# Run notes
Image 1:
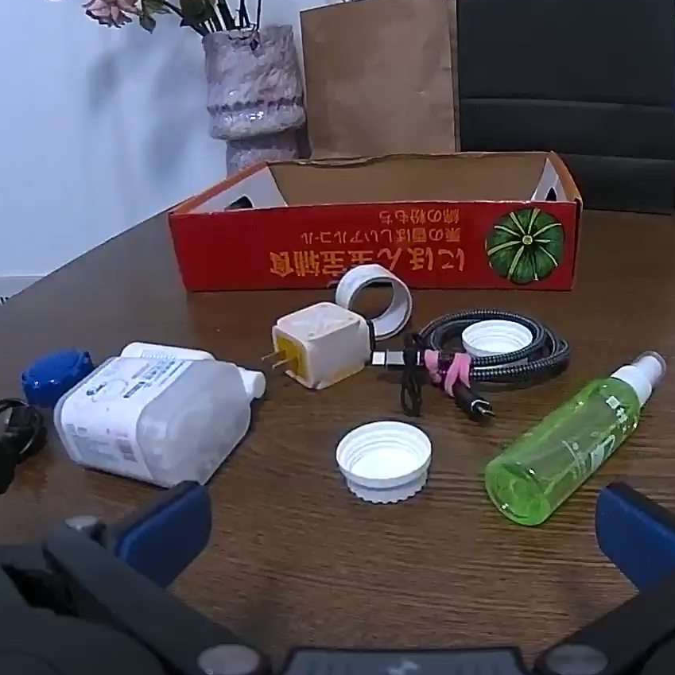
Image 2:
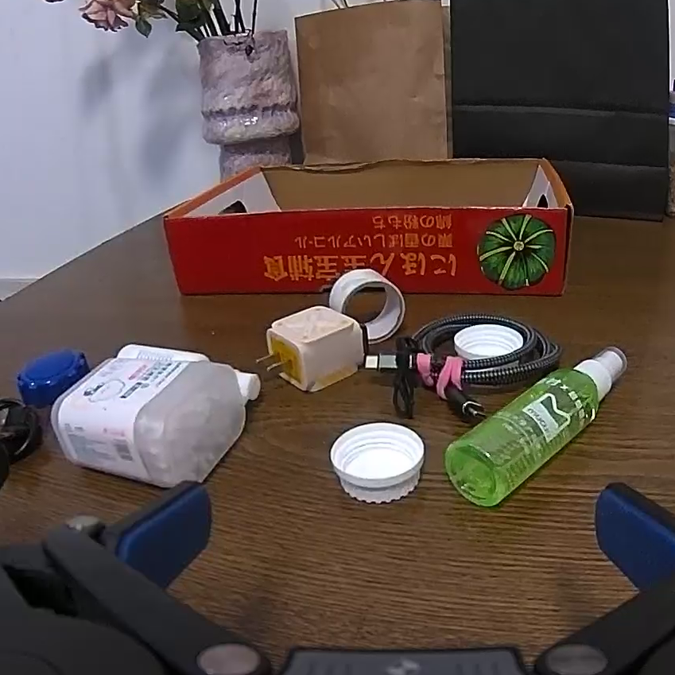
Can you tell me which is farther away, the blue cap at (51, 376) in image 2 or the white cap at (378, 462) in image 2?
blue cap
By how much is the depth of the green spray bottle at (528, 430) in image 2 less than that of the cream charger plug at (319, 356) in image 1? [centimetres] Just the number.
7.9
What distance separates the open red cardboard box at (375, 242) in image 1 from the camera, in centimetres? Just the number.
43.1
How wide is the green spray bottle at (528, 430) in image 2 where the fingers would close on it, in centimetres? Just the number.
3.1
